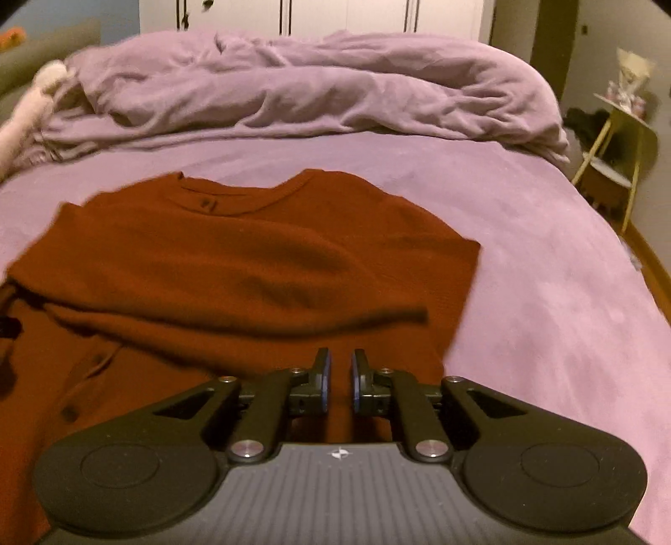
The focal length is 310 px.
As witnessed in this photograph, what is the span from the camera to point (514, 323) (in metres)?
0.203

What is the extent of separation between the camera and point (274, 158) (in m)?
0.395

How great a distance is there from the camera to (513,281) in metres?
0.234

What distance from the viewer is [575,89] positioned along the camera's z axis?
167.1cm

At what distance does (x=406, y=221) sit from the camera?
0.855ft

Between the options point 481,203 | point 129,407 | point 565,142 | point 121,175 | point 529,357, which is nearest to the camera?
point 129,407

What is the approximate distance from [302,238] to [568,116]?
230.6 cm

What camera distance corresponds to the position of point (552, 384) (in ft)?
0.534

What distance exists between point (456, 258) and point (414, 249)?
3.4cm

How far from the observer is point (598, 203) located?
1442 millimetres

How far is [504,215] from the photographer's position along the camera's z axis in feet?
1.004

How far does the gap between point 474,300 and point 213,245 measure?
0.687ft

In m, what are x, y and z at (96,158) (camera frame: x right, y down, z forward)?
(-0.499, -0.257, 0.459)

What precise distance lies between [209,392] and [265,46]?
73.2 cm

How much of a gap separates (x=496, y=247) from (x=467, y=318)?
9.9 cm

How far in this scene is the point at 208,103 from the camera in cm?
44.6

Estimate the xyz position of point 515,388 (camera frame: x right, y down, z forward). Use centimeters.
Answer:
(10.9, 6.5, 16.4)

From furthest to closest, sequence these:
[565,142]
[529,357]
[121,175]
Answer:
[565,142] → [121,175] → [529,357]

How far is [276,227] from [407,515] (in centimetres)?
22.7

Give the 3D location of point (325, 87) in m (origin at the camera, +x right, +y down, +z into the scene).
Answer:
(-0.024, -0.325, 0.447)

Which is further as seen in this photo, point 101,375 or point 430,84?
point 430,84

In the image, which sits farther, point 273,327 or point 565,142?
point 565,142

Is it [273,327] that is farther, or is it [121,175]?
[121,175]
